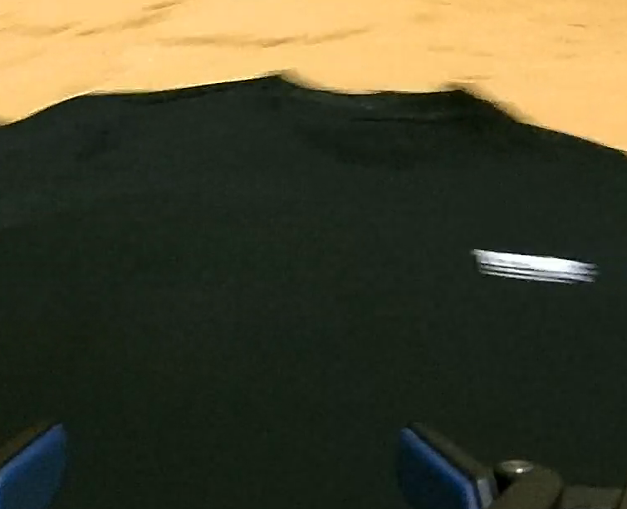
Question: For this image, determine the depth of the spot at (123, 389).
Answer: 261 mm

Question: What's the distance to the spot at (345, 441) from the camera position?
Answer: 258 mm

Question: does the camera sit more than 400 mm from the spot at (16, 68)
Yes or no?
Answer: yes

